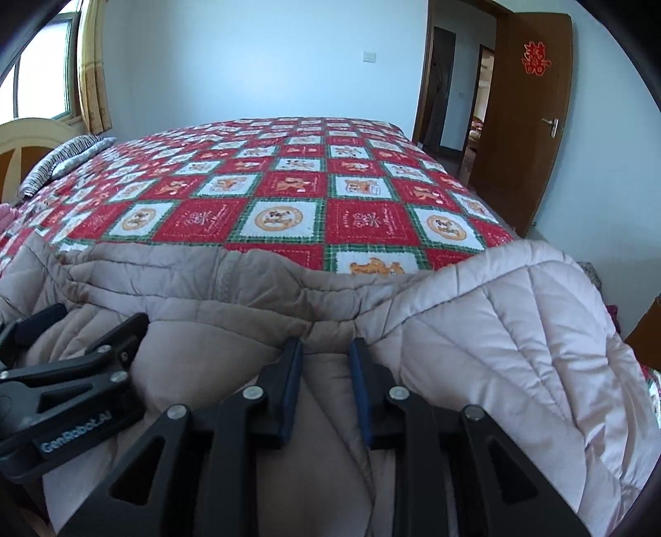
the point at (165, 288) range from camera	0.5 ft
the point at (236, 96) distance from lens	4.6 ft
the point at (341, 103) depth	4.9 ft
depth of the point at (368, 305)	0.5 ft
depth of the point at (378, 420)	0.2 ft
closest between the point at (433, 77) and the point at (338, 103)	the point at (338, 103)
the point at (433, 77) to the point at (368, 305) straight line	11.7 ft
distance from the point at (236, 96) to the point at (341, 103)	2.5 ft
